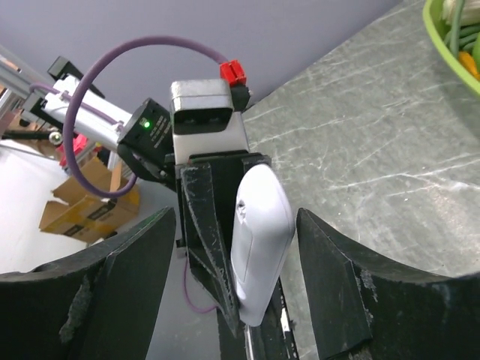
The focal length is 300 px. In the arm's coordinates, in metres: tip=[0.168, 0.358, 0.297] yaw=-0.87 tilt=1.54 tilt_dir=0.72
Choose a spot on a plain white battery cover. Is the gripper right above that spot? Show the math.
Plain white battery cover: pixel (264, 225)
Where the gripper would land: (239, 217)
Gap right in the picture ≈ 0.015 m
Gap up in the picture ≈ -0.010 m
Picture right, in the arm's axes = (cos(yaw), sin(yaw)) = (cos(-0.87), sin(-0.87)) = (0.645, -0.764)
Picture up, in the arm's axes = (-sin(yaw), cos(yaw)) = (0.764, 0.645)
Move = gap right × picture right + gap up × picture up = 0.015 × (0.645, -0.764) + (-0.010) × (0.764, 0.645) = (0.002, -0.018) m
New position = tip + move = (0.168, 0.358) + (0.002, -0.018) = (0.170, 0.340) m
Distance to move = √(0.002² + (-0.018)²) = 0.018 m
Lined up (within 0.02 m)? 0.018 < 0.02, so yes
